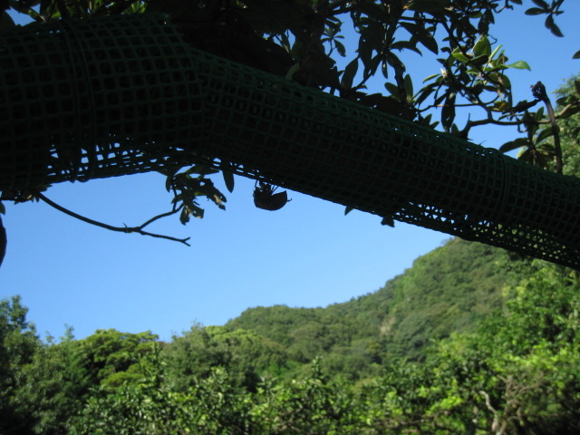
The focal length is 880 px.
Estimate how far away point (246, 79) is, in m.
0.804
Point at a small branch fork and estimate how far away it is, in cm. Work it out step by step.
Location: (118, 228)
Edge pixels: (36, 196), (188, 237)
Span in pixels = sqrt((188 - 36)^2 + (237 - 196)^2) = 157 px
Actual span: about 16.8 cm
Depth = focal length * actual span / span in pixels = 880 * 16.8 / 157 = 94.2 cm
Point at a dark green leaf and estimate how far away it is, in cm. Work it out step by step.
Location: (449, 111)
Edge pixels: (446, 130), (451, 91)
Span in pixels = sqrt((451 - 446)^2 + (130 - 91)^2) = 39 px
Actual span: about 5.4 cm
Depth = focal length * actual span / span in pixels = 880 * 5.4 / 39 = 121.8 cm
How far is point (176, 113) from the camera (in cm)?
76.8
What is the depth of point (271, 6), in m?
0.929
